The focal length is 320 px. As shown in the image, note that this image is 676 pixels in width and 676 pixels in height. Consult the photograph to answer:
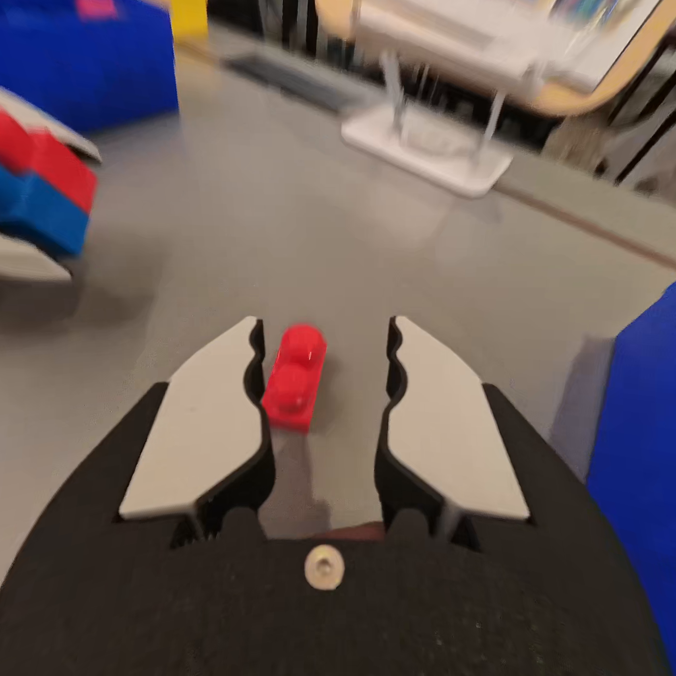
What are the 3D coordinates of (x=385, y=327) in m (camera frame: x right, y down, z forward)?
(0.038, -0.008, 0.270)

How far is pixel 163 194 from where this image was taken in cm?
32.7

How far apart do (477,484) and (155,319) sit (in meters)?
0.242

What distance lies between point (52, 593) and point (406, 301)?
27.4 centimetres

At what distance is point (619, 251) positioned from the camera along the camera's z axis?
1.300 ft

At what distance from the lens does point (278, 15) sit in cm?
292.7

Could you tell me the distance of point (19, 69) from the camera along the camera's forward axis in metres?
0.292

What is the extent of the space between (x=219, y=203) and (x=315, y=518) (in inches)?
12.04

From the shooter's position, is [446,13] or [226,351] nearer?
[226,351]

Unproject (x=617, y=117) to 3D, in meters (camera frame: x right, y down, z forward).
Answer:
(2.650, -2.088, 3.216)

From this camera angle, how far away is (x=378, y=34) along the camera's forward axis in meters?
0.347

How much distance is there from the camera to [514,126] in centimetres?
141.7

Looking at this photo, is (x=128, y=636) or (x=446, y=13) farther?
(x=446, y=13)

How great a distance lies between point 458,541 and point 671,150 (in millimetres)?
2502

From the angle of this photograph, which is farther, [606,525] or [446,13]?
[446,13]

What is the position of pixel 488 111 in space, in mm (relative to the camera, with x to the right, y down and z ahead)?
(620, -937, 1385)

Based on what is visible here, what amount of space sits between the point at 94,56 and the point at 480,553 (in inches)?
19.87

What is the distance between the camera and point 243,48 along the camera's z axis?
633 millimetres

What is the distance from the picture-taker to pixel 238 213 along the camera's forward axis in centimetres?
32.8

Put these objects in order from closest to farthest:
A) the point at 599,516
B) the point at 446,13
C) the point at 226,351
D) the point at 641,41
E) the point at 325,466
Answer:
the point at 599,516
the point at 226,351
the point at 325,466
the point at 641,41
the point at 446,13

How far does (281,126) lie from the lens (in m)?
0.461

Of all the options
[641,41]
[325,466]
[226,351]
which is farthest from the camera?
[641,41]

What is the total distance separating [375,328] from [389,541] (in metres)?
0.216
